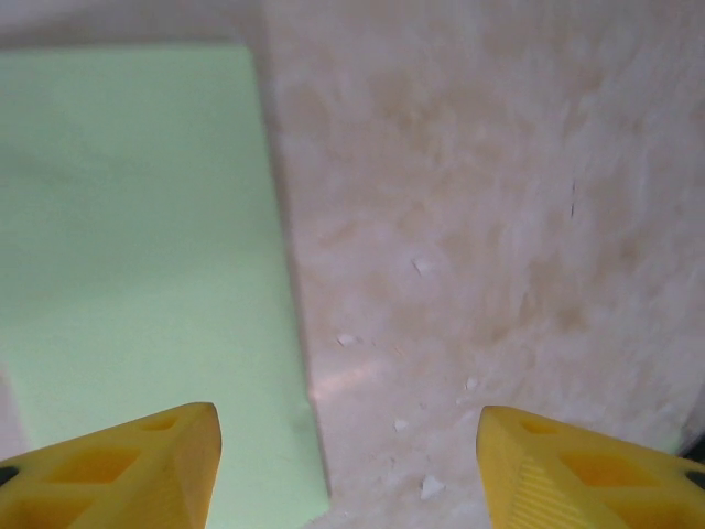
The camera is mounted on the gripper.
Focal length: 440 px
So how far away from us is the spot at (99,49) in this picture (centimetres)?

14.2 cm

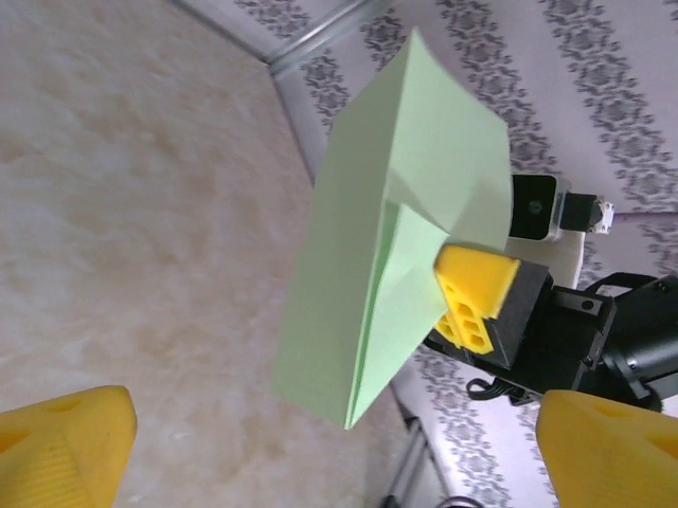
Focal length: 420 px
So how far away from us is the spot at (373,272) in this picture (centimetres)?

17.7 cm

